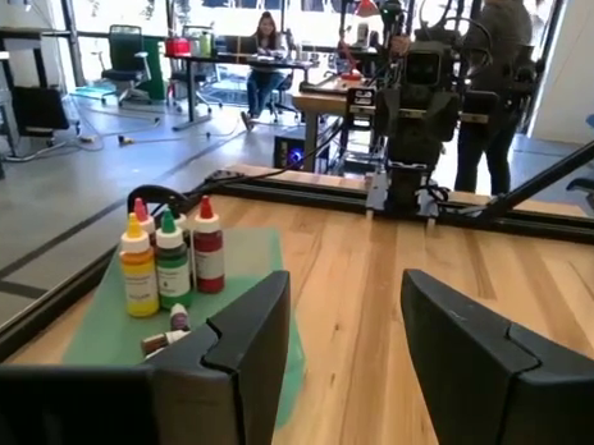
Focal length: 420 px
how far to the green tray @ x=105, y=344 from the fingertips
15.2 inches
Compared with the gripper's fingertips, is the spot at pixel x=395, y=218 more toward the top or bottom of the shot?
top
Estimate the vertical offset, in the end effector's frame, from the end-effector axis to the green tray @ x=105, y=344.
down: 8.0 inches
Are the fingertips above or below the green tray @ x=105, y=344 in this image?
above
